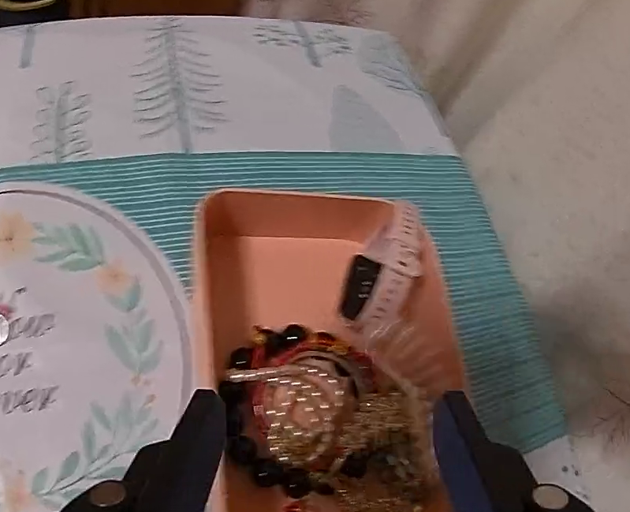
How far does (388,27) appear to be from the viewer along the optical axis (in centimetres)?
52.1

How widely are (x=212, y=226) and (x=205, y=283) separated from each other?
1.97 inches

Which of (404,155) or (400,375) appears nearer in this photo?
(400,375)

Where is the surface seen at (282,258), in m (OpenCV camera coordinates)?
(-0.019, 0.001, 0.279)

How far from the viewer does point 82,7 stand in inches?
31.59

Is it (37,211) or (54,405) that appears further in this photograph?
(37,211)

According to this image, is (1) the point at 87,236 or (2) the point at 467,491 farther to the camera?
(1) the point at 87,236

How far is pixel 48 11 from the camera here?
0.87 meters

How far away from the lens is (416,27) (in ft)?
1.53

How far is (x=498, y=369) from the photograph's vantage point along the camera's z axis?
0.30 m

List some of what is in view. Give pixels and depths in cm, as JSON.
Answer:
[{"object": "tablecloth", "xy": [74, 117], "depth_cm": 27.7}, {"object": "pink tray", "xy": [318, 227], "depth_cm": 28.1}, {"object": "white watch", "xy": [389, 267], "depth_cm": 23.6}]

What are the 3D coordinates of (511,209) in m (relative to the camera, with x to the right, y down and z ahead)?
(0.147, -0.036, 0.343)

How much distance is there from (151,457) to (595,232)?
0.30 metres

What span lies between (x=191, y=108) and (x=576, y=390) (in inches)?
13.42

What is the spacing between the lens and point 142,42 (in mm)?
323

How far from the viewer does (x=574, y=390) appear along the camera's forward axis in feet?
1.04

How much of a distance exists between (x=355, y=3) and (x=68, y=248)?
0.51 m

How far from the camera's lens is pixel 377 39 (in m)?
0.42
